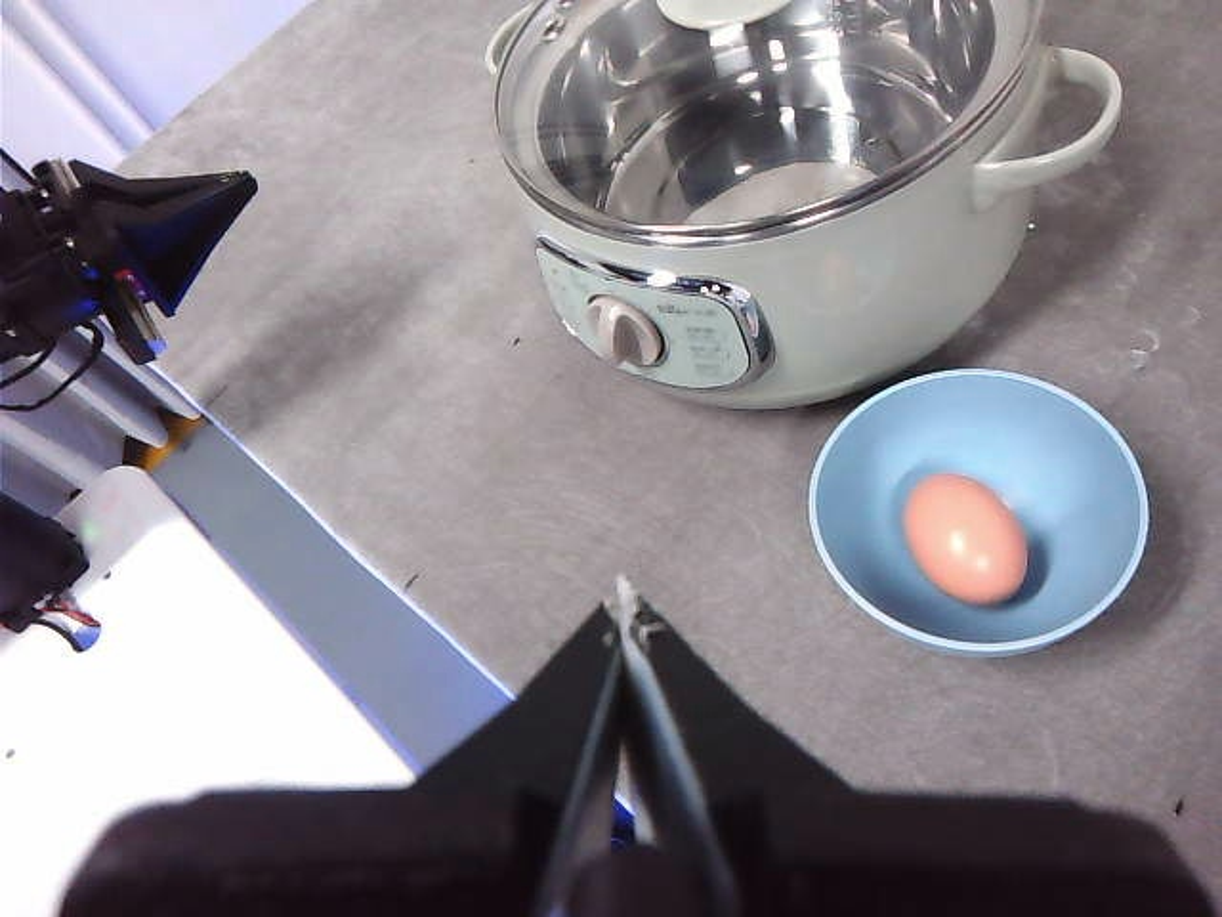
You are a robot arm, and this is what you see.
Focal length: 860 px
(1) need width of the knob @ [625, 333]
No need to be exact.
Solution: 3 cm
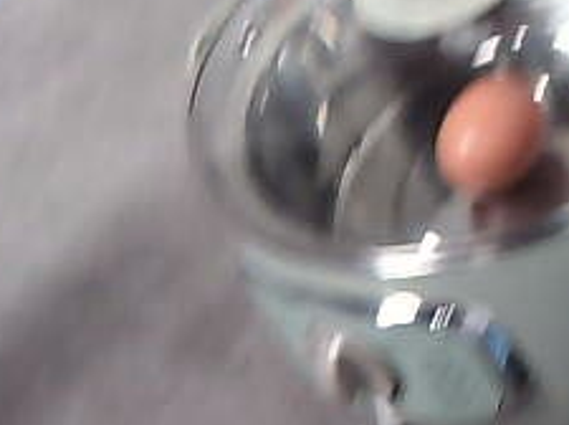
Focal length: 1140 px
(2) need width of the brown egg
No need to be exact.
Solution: 5 cm
